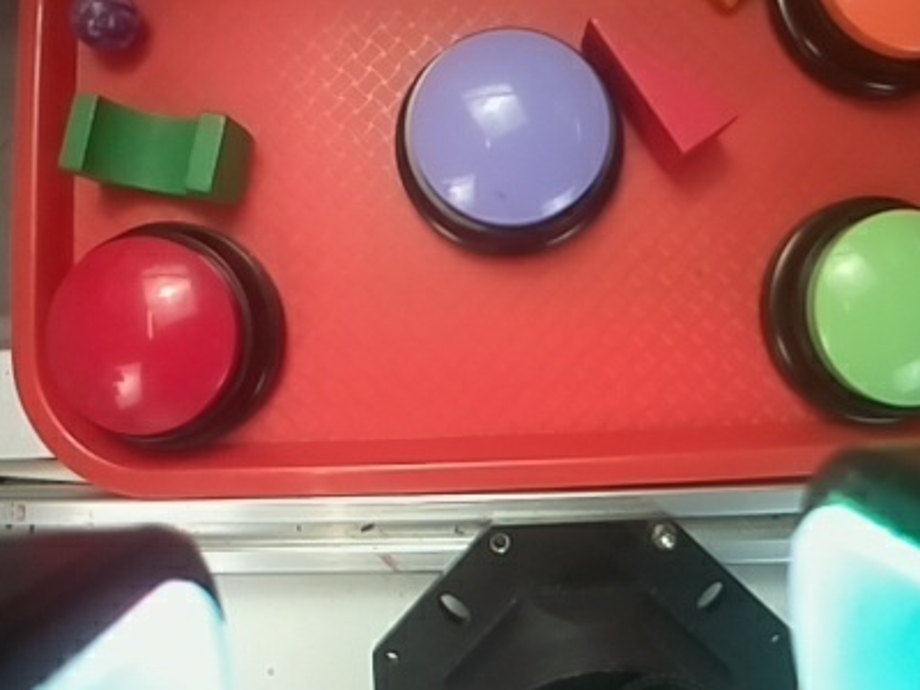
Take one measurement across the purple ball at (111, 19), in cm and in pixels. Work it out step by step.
Real size ≈ 2.6 cm
Endpoints: (72, 19), (143, 19)
Apparent size = 143 − 72 = 71 px
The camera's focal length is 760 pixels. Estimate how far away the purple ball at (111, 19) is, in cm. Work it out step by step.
Distance = focal length × real size / apparent size = 760 × 2.6 / 71 = 27.8 cm
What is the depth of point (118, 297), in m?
0.26
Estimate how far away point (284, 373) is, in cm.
29.2
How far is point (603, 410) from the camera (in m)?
0.29
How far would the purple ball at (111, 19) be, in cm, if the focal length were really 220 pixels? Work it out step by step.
Distance = focal length × real size / apparent size = 220 × 2.6 / 71 = 8.1 cm
